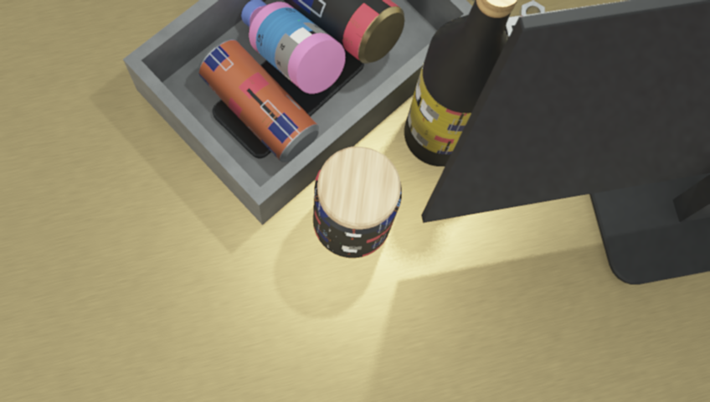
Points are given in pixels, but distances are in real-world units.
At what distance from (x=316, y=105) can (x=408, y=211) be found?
147mm

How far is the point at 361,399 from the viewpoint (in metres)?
0.849

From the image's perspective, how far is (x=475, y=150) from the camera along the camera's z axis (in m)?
0.618

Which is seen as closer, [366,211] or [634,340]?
[366,211]

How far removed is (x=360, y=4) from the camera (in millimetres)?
854

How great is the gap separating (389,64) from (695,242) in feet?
1.215

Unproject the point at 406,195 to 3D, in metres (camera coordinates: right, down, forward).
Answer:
(0.054, -0.006, 0.909)

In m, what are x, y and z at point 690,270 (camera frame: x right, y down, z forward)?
(0.343, 0.071, 0.894)

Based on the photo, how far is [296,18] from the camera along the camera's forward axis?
87.4 cm

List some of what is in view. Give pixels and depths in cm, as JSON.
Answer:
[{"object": "jar", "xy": [356, 202], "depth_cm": 77.3}, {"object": "can", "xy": [258, 100], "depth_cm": 87.0}, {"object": "bottle", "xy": [455, 79], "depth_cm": 73.2}]

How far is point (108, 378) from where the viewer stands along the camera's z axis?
841 millimetres

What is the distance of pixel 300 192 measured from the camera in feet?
2.956

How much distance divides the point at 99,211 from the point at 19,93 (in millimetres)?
157

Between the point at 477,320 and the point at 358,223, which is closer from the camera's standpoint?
the point at 358,223

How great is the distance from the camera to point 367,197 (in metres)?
0.775

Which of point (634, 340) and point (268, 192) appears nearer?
point (268, 192)

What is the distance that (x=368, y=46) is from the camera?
861 mm

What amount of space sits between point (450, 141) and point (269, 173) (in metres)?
0.192
